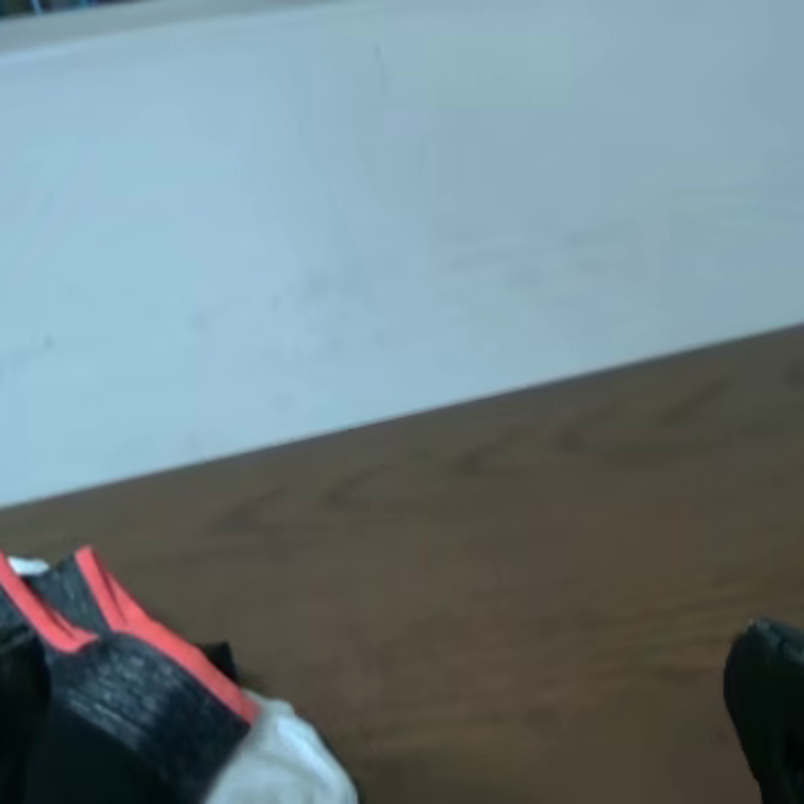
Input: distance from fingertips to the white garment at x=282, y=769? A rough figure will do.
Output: Roughly 27 cm.
